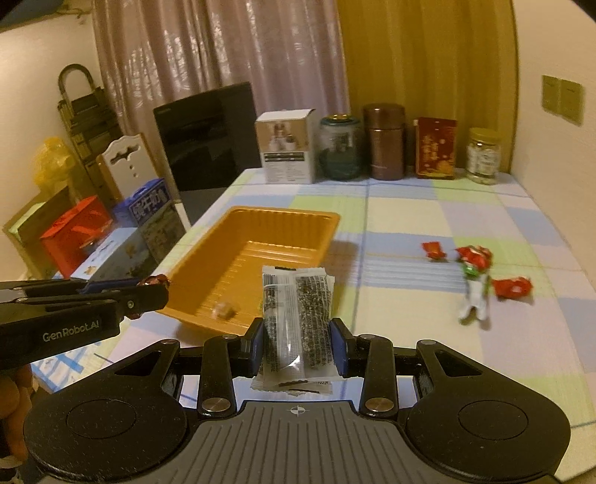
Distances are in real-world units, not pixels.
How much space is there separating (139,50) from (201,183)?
140.7 cm

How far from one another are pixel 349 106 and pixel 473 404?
78.4 centimetres

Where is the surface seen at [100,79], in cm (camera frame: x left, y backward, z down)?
(162.4, -151.5, -147.2)

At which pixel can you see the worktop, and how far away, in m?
[402,220], 0.537 m

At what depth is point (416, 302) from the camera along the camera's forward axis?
0.37m

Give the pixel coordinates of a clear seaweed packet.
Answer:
(296, 320)

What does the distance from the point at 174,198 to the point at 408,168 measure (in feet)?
3.06

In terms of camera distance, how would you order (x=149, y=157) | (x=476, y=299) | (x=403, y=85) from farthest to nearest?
(x=149, y=157)
(x=403, y=85)
(x=476, y=299)

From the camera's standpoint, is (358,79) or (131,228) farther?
(131,228)

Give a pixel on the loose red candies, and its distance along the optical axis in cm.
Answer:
(473, 257), 38.0 cm

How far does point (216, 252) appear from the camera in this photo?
1.539ft

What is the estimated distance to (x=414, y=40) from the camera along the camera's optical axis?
1.680ft

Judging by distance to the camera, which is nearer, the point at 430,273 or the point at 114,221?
the point at 430,273

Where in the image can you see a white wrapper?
[475, 298]

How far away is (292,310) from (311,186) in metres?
0.61

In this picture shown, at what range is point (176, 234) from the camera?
1067 mm

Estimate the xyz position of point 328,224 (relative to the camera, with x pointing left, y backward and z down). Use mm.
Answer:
(-53, -463, -56)

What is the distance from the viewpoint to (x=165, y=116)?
2.866ft

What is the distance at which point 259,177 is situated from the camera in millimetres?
807

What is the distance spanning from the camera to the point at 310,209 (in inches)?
24.46

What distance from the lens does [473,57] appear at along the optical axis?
0.48 meters
